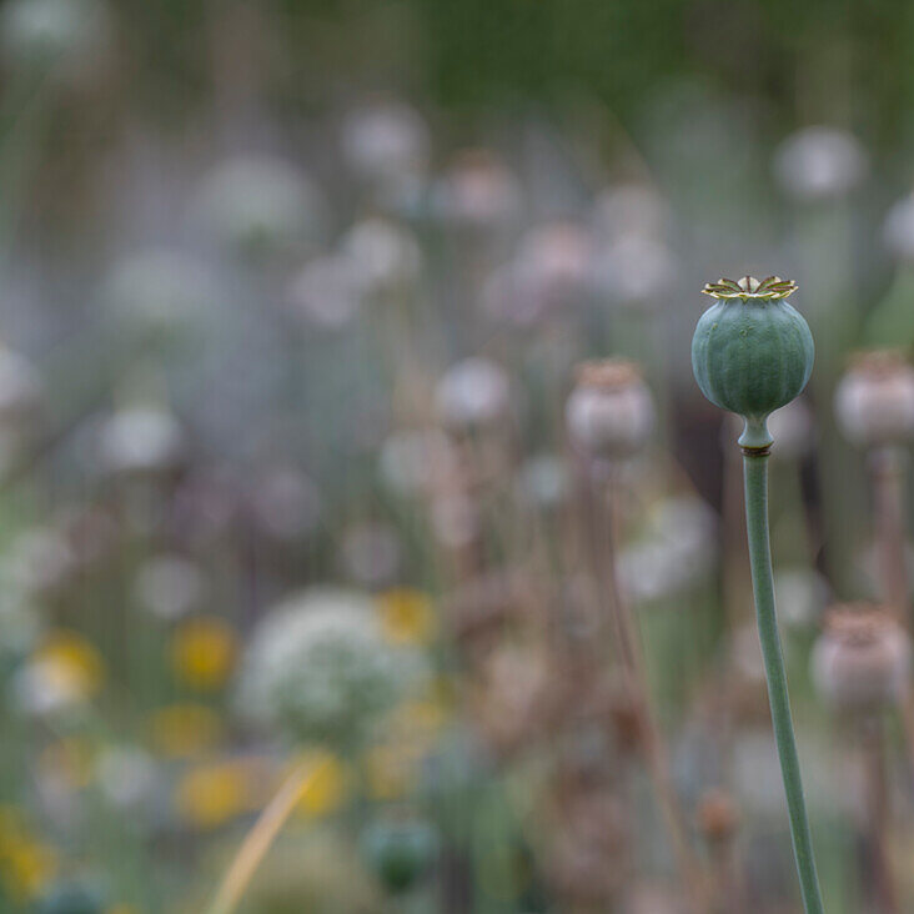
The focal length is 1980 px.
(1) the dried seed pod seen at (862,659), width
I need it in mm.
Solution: I'd say 42 millimeters.
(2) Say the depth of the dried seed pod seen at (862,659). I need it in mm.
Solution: It's 804 millimeters away.
